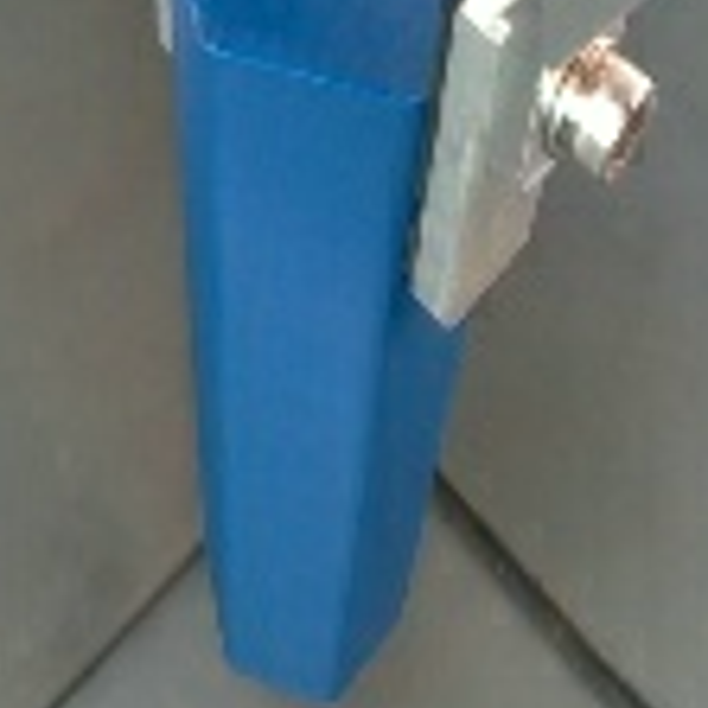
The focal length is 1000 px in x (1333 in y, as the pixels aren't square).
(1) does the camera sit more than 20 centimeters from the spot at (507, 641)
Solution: Yes.
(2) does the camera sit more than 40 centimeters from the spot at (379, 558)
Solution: No.
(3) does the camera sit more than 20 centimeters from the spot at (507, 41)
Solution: No.
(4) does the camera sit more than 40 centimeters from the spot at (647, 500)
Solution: No.
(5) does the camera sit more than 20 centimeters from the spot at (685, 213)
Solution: Yes.
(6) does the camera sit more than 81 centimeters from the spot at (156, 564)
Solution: No.
